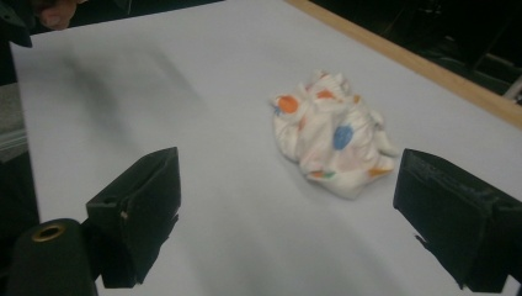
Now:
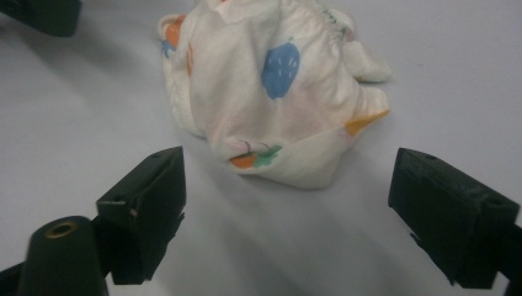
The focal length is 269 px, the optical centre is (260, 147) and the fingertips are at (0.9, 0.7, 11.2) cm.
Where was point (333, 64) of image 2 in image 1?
[368, 140]
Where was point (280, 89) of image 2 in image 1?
[339, 146]
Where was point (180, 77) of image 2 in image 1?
[292, 129]
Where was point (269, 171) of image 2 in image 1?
[328, 181]
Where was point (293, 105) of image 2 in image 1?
[345, 155]
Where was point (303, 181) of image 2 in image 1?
[342, 192]
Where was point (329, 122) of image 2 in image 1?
[361, 167]
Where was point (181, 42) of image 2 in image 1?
[298, 114]
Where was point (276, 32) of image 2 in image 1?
[343, 119]
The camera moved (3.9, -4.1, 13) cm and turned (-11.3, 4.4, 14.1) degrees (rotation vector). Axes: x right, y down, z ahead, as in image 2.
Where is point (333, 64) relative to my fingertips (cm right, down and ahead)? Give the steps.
Match in image 1: (368, 140)
Lens distortion: small
Corrected for the turn = (368, 140) rotated by (11.3, -4.4, -14.1) degrees = (337, 63)
Disparity in x = 337 − 333 = 4 px, too small to triangulate
Depth by eye ≈ 12.5 cm
Right of the camera = (x − centre x) × depth / focal length = (333 − 260) × 12.5 / 269 = 3.4 cm
Down from the camera = (y − centre y) × depth / focal length = (64 − 147) × 12.5 / 269 = -3.9 cm
Offset = (right, down, depth) − fingertips = (3.4, -3.9, 12.5) − (0.9, 0.7, 11.2) = (2.5, -4.6, 1.3) cm
Is that point where the fingertips would close? no
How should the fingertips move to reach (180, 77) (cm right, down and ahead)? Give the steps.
Match in image 1: (292, 129)
Lens distortion: small
Corrected for the turn = (292, 129) rotated by (11.3, -4.4, -14.1) degrees = (260, 70)
Disparity in x = 260 − 180 = 80 px
Pixels from centre = 260 − 260 = 0 px
Depth = (focal length × move right − pixels from centre × move ahead) / disparity = (269 × 3.9 − 0 × 13) / 80 = (1049.1 − 0) / 80 = 1049.1 / 80 = 13.1 cm
Right of the camera = (x − centre x) × depth / focal length = (180 − 260) × 13.1 / 269 = -3.9 cm
Down from the camera = (y − centre y) × depth / focal length = (77 − 147) × 13.1 / 269 = -3.4 cm
Offset = (right, down, depth) − fingertips = (-3.9, -3.4, 13.1) − (0.9, 0.7, 11.2) = (-4.8, -4.1, 1.9) cm
Is that point where the fingertips would close? no
